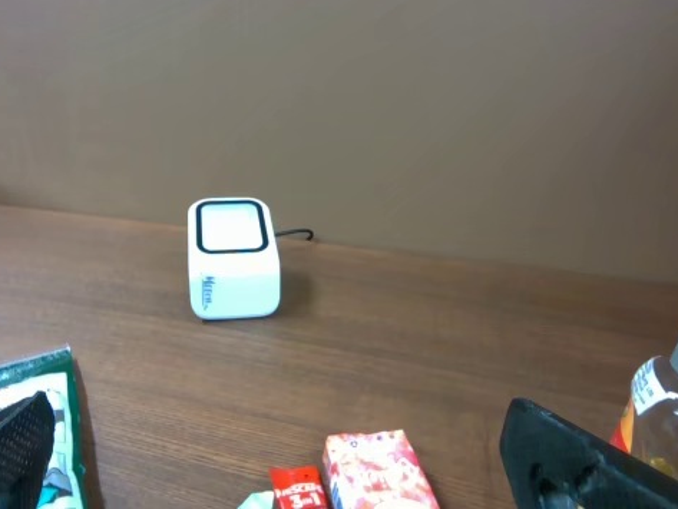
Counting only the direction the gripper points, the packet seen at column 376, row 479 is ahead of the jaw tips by 0.119 m.
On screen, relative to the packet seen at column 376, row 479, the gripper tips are higher.
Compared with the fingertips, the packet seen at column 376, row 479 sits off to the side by 0.057 m right.
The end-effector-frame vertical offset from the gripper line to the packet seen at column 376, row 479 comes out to 0.163 m down.
